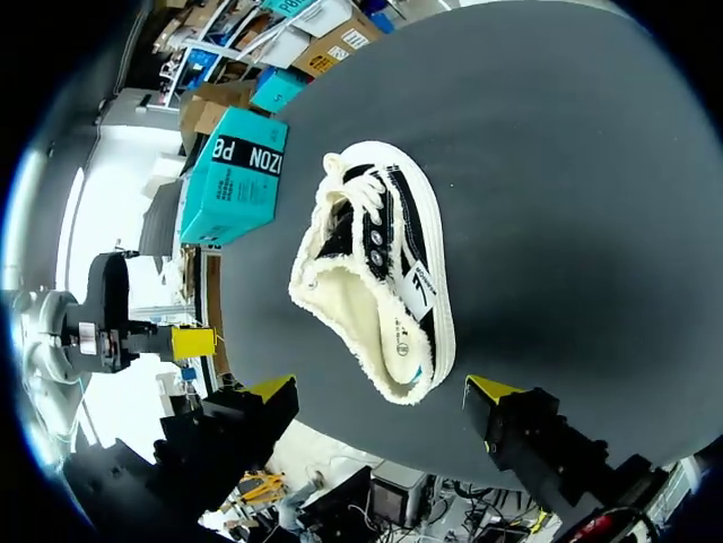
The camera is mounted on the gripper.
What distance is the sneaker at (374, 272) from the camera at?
148 millimetres.

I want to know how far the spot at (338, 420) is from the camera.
301 millimetres.

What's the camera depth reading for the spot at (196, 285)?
1032 millimetres.

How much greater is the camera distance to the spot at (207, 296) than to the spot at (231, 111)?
801 millimetres.

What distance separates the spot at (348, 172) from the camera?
202 millimetres.

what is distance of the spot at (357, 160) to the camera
210 millimetres.

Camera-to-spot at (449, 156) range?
208 millimetres.

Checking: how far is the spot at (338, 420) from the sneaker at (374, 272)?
258 millimetres.

